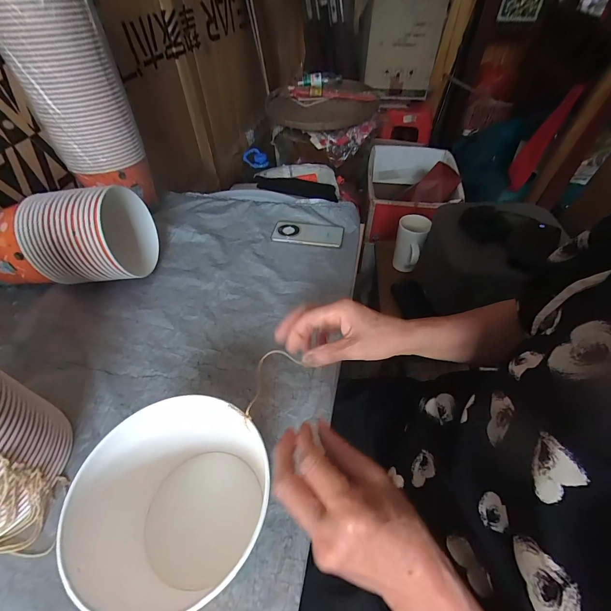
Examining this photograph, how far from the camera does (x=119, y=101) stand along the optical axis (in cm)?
60.9

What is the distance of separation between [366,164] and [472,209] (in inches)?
40.01

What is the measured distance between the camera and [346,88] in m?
1.494

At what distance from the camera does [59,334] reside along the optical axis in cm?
51.8

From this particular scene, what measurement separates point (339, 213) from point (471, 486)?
2.032 feet

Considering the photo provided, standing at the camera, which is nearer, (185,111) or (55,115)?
(55,115)

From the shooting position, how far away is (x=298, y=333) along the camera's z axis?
36.2 cm

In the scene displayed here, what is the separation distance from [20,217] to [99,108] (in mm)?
267

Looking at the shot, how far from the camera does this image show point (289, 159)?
1.426 m

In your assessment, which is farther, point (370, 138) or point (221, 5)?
point (370, 138)

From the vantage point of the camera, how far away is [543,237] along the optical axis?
2.070 feet

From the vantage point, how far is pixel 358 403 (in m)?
0.503

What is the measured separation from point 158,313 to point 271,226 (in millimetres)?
331

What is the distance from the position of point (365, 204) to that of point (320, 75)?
78.3cm

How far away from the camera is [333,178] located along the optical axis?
117.4 centimetres

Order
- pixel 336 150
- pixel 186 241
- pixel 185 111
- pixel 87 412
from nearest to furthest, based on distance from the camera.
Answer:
pixel 87 412 < pixel 186 241 < pixel 185 111 < pixel 336 150

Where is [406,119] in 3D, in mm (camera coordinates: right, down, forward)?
(675, -1248, 2050)

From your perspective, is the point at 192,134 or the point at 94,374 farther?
the point at 192,134

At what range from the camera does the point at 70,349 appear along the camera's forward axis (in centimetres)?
49.9

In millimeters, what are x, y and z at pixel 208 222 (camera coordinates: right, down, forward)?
(-234, -200, 735)

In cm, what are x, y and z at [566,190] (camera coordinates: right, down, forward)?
(118.2, -52.0, 138.7)

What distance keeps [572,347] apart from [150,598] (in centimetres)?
42.5

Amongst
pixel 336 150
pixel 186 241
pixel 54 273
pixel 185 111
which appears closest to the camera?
pixel 54 273
